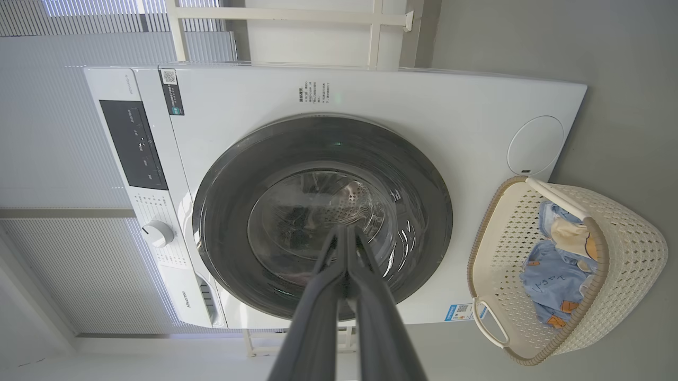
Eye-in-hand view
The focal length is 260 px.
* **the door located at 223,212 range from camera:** 17 inches.
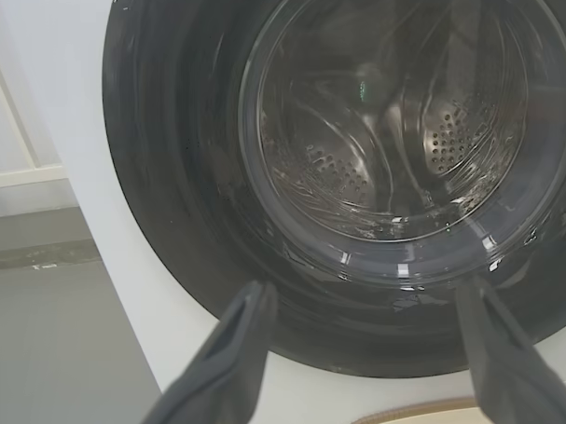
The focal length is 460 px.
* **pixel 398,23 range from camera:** 15 inches.
